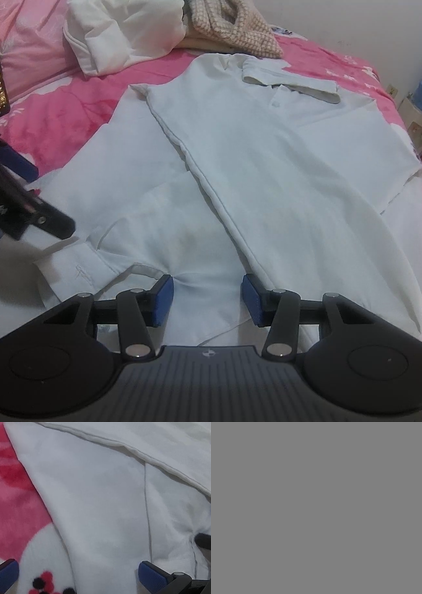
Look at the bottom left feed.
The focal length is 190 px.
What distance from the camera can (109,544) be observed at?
146 mm

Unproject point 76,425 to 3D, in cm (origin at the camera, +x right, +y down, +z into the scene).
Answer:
(-2.8, -8.7, 18.1)

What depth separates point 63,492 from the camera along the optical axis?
151 millimetres

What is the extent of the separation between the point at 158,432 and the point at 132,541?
0.140 meters

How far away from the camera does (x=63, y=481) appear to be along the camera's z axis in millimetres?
156

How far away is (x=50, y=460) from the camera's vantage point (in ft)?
0.539

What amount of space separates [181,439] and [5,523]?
0.735 feet

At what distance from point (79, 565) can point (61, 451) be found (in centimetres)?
10.8

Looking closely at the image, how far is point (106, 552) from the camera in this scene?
0.143 m

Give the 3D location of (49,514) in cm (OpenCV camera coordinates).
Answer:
(-4.7, 0.6, 15.1)

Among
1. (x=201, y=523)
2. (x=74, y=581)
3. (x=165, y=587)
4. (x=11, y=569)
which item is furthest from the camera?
(x=201, y=523)

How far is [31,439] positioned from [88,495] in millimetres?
86

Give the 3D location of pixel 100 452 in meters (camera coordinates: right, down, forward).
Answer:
(-0.005, -0.056, 0.182)

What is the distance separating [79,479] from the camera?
16.1cm

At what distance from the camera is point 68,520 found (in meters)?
0.142

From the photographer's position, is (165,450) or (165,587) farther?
(165,450)

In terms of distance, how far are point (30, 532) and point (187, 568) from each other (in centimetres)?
14.2

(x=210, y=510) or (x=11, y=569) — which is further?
(x=210, y=510)

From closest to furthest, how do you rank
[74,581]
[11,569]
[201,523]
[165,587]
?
[165,587] → [11,569] → [74,581] → [201,523]

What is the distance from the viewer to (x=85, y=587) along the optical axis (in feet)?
0.430

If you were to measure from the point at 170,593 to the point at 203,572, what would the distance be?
0.111 meters

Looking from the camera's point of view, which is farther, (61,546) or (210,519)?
(210,519)

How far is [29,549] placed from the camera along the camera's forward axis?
0.136m
